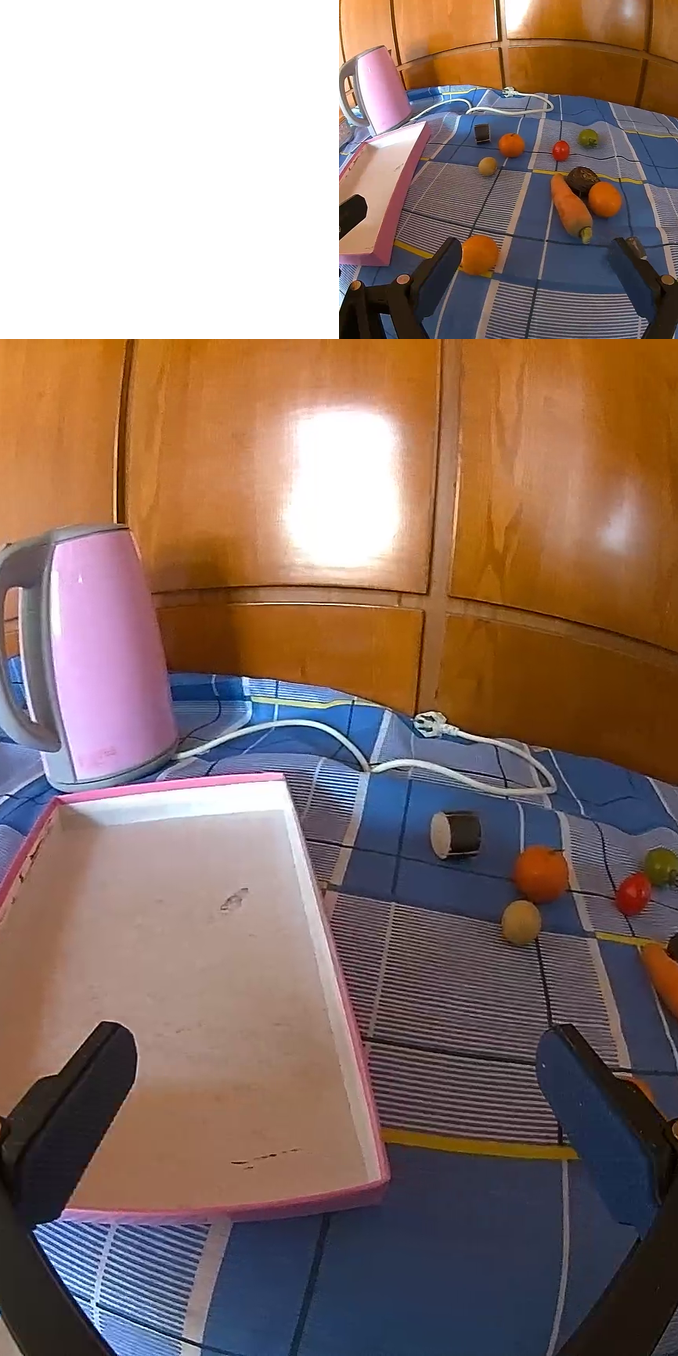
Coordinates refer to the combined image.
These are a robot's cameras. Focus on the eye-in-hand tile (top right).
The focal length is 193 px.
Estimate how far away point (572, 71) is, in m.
0.44
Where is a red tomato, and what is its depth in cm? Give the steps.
Position in the image: (560, 150)
Edge pixels: (561, 140), (561, 161)
Size in pixels = 161 - 140 = 21 px
Physical size: about 3.1 cm
Distance from the camera = focal length * physical size / size in pixels = 193 * 3.1 / 21 = 28.5 cm
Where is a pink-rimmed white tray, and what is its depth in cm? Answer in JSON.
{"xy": [379, 190], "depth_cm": 23.2}
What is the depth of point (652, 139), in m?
0.33
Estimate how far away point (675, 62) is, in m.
0.34
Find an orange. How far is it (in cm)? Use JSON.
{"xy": [604, 199], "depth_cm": 19.3}
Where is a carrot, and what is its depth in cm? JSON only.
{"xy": [570, 207], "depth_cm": 18.9}
